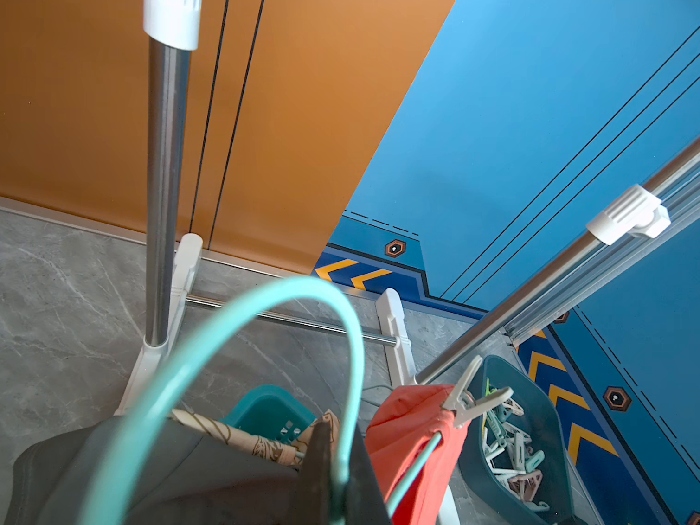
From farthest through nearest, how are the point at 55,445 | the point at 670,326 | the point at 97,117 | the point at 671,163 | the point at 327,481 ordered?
the point at 670,326 > the point at 97,117 > the point at 671,163 > the point at 55,445 > the point at 327,481

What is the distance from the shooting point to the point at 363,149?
0.481m

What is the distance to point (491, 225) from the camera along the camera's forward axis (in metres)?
0.628

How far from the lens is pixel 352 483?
0.070 metres

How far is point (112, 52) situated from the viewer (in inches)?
13.92

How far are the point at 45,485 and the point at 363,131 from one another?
473 mm

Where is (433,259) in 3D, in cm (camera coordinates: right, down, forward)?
(17.8, -0.6, 67.3)

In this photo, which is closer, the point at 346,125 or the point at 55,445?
the point at 55,445

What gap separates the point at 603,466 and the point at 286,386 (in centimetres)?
66.1

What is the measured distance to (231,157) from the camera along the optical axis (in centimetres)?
46.0

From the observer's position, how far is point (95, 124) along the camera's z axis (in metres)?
0.405

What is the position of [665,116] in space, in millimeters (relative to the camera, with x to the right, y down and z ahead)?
(502, -218, 514)

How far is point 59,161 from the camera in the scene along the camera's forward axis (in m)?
0.433

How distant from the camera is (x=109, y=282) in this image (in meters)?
0.433

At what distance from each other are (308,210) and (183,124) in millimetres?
343

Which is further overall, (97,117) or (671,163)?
(97,117)

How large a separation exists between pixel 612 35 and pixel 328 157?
0.404 meters

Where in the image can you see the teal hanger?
[355,354]
